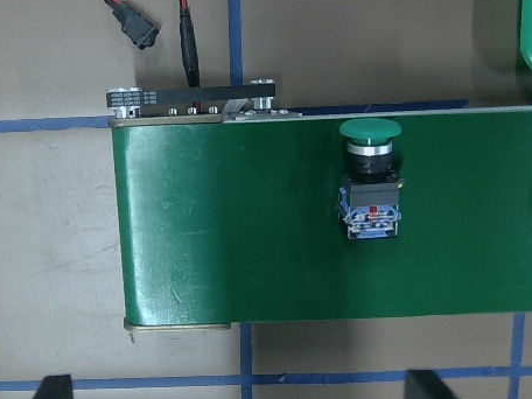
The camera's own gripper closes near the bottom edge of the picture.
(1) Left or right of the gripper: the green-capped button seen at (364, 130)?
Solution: Right, as far as I can tell.
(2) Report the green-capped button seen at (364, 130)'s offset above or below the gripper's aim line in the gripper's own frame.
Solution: Go 7.4 cm up.
